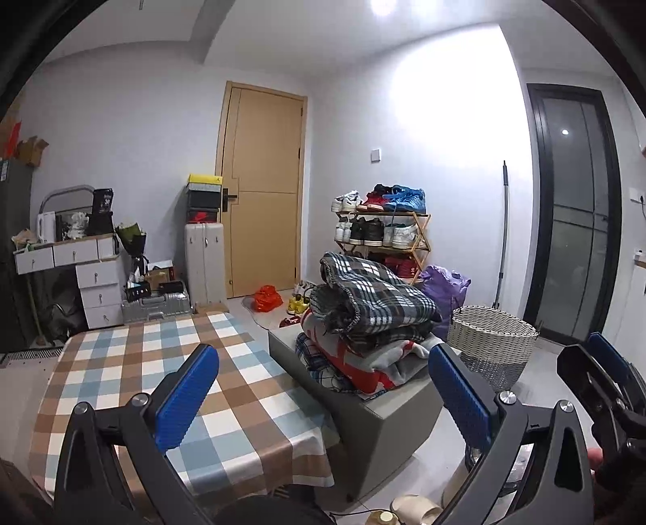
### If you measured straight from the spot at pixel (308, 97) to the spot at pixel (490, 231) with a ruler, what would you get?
About 211.2 centimeters apart.

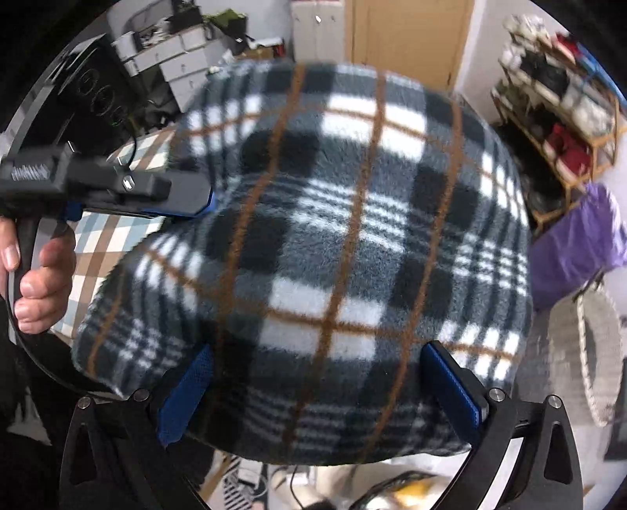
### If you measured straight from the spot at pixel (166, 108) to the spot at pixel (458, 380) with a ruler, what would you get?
About 201.9 centimeters apart.

